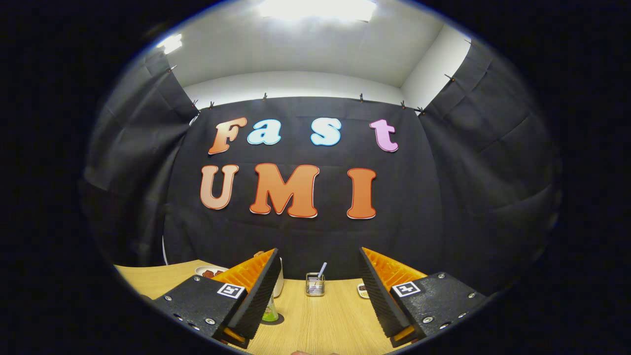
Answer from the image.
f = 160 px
measured depth of the point at (363, 208) - 73 cm
d(the point at (379, 153), the point at (434, 101)) - 76 cm
straight-line distance the point at (310, 83) to the point at (253, 125) - 108 cm
est. distance the point at (293, 179) to the point at (244, 255) - 50 cm
